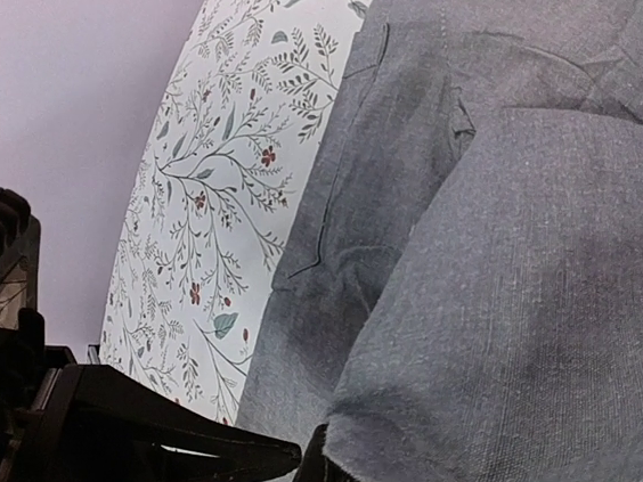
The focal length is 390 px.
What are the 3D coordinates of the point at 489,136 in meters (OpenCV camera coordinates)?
(0.057, -0.036, 0.121)

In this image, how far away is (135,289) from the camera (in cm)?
40.0

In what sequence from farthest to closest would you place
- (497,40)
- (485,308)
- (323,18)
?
(323,18), (497,40), (485,308)

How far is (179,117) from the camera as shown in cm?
37.2

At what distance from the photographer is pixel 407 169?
16.1 centimetres

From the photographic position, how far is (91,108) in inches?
16.24

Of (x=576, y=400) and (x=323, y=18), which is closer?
(x=576, y=400)

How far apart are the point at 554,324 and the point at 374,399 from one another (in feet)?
0.157

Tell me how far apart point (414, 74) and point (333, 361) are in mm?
138

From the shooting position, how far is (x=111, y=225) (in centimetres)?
47.9

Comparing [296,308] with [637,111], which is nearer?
[637,111]

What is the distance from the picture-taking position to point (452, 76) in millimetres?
150

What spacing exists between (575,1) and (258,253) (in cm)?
22.0

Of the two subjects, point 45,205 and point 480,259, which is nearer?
point 480,259

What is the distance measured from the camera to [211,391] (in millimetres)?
267

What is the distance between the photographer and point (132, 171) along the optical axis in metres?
0.472

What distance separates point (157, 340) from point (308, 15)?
31.0 centimetres

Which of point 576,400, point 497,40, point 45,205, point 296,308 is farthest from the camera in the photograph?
point 45,205

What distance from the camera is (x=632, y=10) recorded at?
0.325 ft

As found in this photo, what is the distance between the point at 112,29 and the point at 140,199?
0.224m

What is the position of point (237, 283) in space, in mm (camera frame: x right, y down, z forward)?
(-56, 28, 255)

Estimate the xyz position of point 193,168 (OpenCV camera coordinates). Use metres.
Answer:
(-0.114, -0.064, 0.328)

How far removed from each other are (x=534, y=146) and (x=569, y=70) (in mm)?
47
